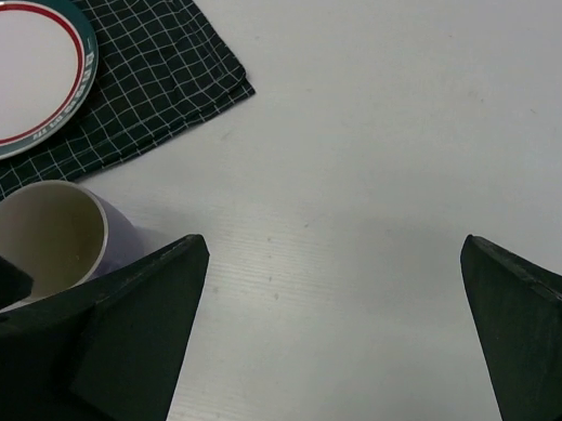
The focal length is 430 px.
Which side would I find the mug at <48, 235> on relative to my fingers, left or right?
Answer: Left
I'd like the distance from the camera to the mug at <48, 235>.
Answer: 32.1 centimetres
